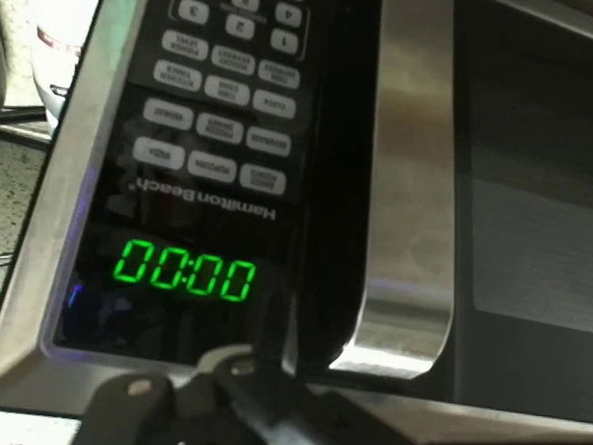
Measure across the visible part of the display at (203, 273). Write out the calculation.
Actual span ≈ 4.3 cm
Edges: (119, 258), (250, 282)
Span in pixels = √((250 − 119)² + (282 − 258)²) = 133 px
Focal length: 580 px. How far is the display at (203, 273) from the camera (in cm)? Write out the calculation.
Distance = focal length × actual span / span in pixels = 580 × 4.3 / 133 = 18.8 cm
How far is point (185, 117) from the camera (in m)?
0.212
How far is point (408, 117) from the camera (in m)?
0.199
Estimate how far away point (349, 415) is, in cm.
9.3
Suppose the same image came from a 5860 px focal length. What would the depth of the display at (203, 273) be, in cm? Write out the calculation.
Distance = focal length × actual span / span in pixels = 5860 × 4.3 / 133 = 189.5 cm
